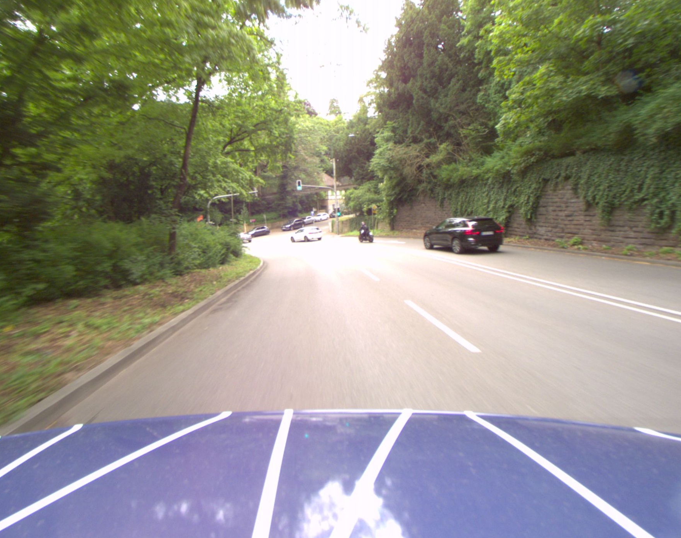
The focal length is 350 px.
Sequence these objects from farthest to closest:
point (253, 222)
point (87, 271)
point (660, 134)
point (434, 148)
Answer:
point (253, 222) → point (434, 148) → point (660, 134) → point (87, 271)

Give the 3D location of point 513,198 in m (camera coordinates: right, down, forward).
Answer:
(8.82, -3.75, 19.65)

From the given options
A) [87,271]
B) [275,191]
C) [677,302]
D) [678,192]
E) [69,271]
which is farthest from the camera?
[275,191]

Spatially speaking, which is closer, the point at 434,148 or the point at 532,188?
the point at 532,188

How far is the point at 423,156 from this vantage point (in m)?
26.7

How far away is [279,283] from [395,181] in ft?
68.6

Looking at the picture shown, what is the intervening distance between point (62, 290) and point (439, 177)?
953 inches

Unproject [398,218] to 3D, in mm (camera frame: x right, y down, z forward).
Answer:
(4861, -4584, 31970)

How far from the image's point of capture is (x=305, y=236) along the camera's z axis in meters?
35.6

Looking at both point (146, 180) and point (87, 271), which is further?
point (146, 180)

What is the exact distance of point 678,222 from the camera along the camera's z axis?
11957 mm

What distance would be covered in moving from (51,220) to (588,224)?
58.2 ft

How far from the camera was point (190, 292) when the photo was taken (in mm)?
8663

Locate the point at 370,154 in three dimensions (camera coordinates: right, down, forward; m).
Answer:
(3.37, -14.19, 43.10)

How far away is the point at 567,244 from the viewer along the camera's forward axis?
15.8m

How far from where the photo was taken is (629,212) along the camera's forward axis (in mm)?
13455

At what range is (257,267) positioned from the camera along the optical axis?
1548 cm

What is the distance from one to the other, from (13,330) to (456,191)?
24447mm

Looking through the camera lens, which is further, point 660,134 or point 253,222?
point 253,222

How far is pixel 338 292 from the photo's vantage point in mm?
9386

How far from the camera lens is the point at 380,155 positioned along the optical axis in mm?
28366

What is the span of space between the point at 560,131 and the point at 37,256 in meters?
23.1

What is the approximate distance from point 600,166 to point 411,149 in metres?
16.4
